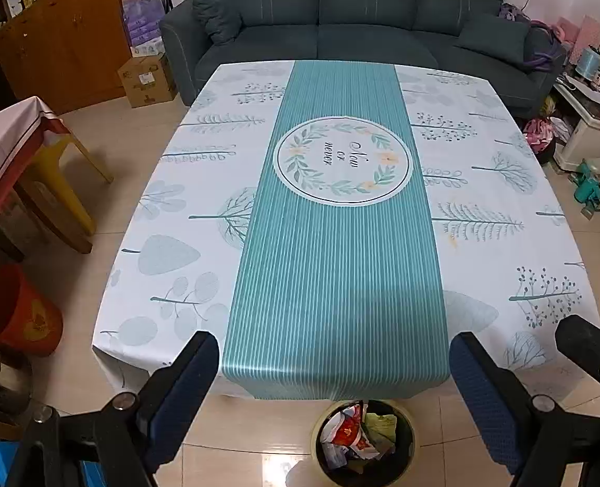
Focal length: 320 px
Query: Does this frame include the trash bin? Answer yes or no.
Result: yes
